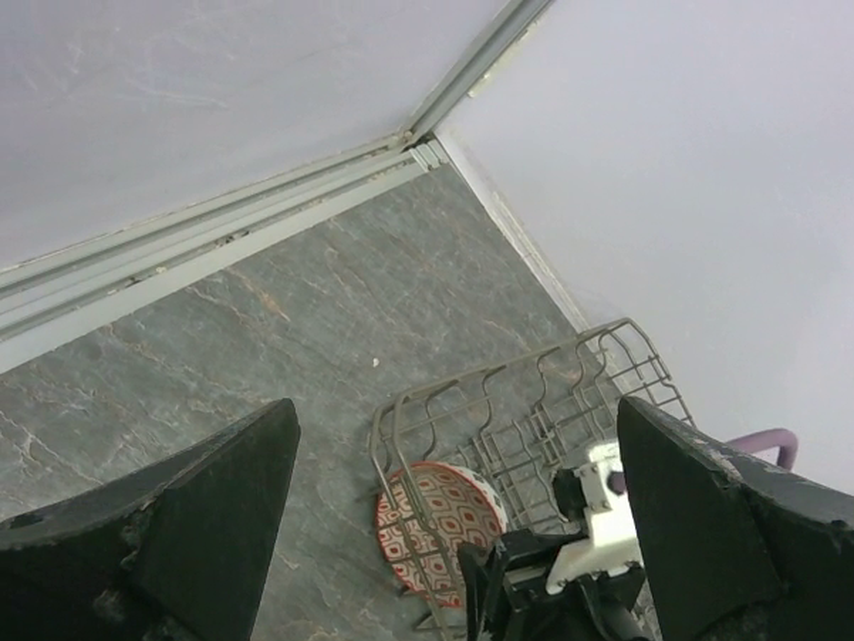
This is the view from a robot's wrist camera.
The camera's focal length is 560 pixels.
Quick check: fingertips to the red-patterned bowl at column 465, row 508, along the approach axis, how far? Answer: 9.3 centimeters
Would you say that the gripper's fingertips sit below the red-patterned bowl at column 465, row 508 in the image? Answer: no
